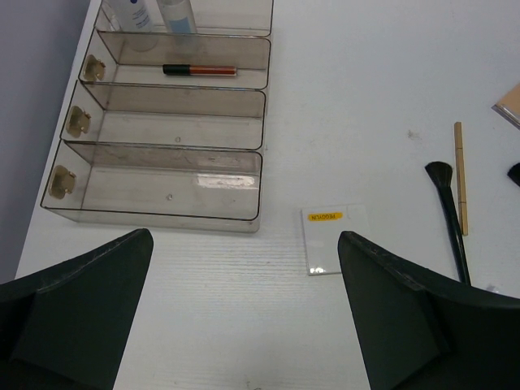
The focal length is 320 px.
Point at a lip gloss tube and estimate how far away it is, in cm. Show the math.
Position in the image: (199, 71)
Endpoints: (162, 70), (236, 70)
Apparent size = 236 − 162 = 74 px
Actual size ≈ 10.2 cm
Depth = focal length × actual size / apparent size = 320 × 10.2 / 74 = 44.1 cm
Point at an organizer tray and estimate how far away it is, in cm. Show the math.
Position in the image: (162, 218)
Endpoints: (47, 180), (259, 192)
Apparent size = √((259 − 47)² + (192 − 180)²) = 212 px
Actual size ≈ 23.5 cm
Depth = focal length × actual size / apparent size = 320 × 23.5 / 212 = 35.5 cm
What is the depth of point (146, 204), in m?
0.39
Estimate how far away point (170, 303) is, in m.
0.35
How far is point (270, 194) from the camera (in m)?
0.39
